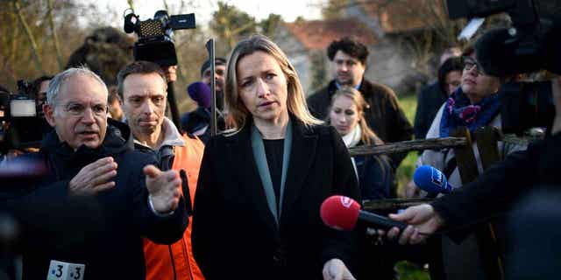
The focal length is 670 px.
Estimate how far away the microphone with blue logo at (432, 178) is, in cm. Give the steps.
Edges: (415, 169), (452, 190)
Actual size ≈ 24.9 cm
Size in the image = √((452 - 415)² + (190 - 169)²) = 43 px
Distance from the camera = focal length · actual size / size in the image = 670 · 24.9 / 43 = 388.0 cm
